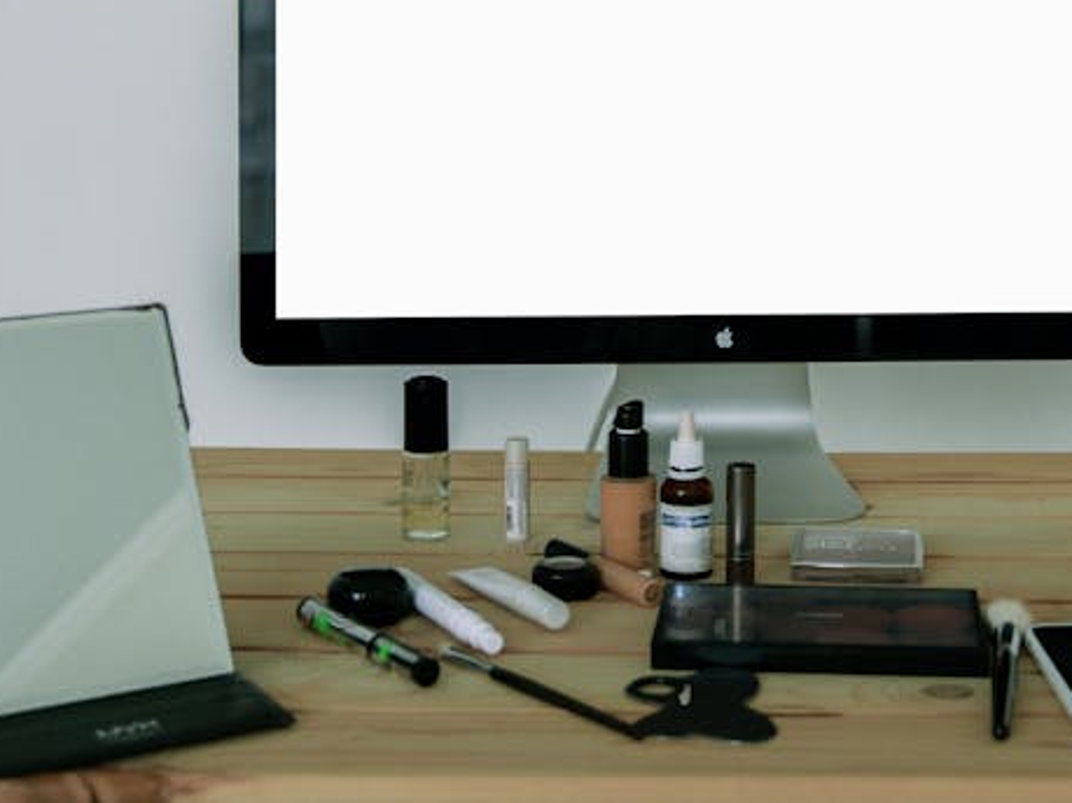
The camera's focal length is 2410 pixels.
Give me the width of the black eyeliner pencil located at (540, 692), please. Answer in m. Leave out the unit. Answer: 0.009
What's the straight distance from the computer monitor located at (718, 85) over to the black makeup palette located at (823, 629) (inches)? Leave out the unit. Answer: 14.7
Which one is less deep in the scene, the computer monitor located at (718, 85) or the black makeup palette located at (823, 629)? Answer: black makeup palette
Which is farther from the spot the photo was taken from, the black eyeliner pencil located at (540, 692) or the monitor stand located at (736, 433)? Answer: monitor stand
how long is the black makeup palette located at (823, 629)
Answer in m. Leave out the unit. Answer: 0.179
